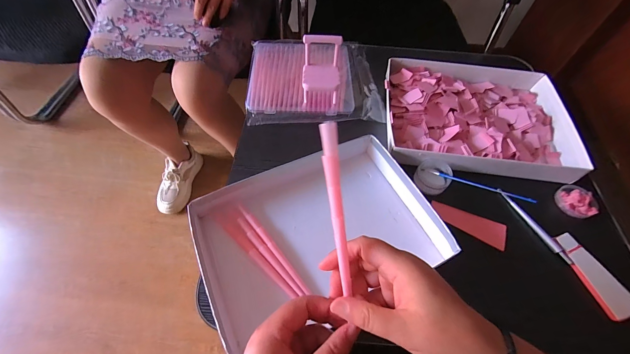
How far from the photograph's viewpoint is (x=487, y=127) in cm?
48.0

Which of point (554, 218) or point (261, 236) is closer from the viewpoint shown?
point (261, 236)

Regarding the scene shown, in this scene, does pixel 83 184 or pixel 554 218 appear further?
pixel 83 184

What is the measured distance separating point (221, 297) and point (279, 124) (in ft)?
0.94

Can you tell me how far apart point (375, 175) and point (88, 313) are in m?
0.91

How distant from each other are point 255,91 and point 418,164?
1.072 feet

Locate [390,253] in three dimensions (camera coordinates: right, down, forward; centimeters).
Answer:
(6.4, 6.6, 24.0)

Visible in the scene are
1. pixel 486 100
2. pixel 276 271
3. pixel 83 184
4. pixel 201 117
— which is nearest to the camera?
pixel 276 271

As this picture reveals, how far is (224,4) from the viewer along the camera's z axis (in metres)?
0.59

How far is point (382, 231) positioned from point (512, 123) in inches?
12.78

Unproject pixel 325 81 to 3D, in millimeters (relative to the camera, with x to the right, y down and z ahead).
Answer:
(19, -168, 489)

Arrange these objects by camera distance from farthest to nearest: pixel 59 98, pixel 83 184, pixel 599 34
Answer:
pixel 59 98 > pixel 83 184 > pixel 599 34

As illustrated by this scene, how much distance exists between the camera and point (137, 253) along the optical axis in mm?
896

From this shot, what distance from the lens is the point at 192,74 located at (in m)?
0.58

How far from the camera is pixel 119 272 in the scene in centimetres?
86.3

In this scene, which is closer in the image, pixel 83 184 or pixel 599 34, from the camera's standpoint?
pixel 599 34

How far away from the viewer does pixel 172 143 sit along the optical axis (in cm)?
86.1

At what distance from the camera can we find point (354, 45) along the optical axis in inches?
24.09

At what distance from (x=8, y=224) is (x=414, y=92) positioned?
1.39 m

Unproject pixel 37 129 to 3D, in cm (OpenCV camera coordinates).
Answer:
(-116.5, -20.0, 117.8)

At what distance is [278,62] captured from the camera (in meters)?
0.59

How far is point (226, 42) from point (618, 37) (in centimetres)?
97.9

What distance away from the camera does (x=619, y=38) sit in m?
0.71
